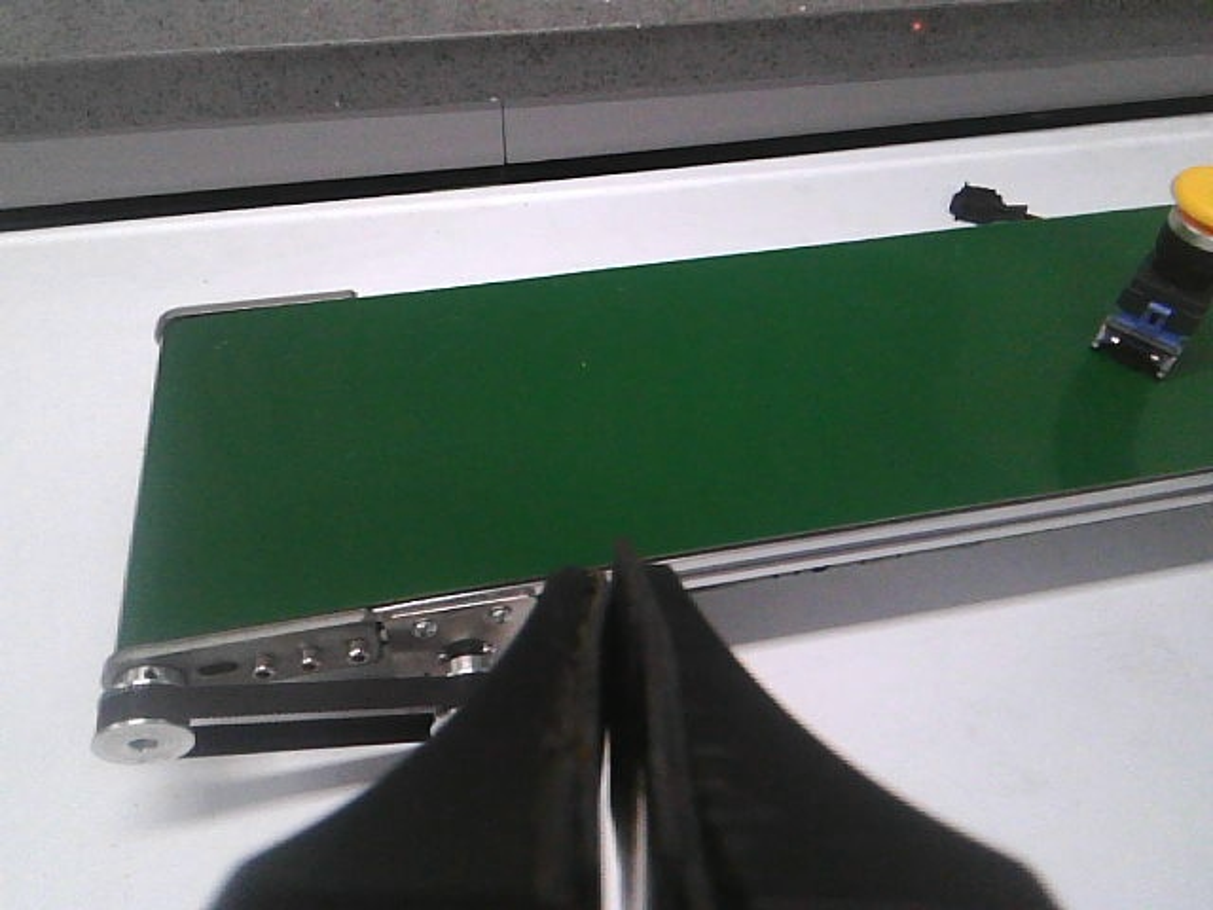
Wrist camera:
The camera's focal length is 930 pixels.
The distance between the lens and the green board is 33.4 centimetres.
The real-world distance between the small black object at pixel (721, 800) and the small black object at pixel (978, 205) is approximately 54.3 centimetres.
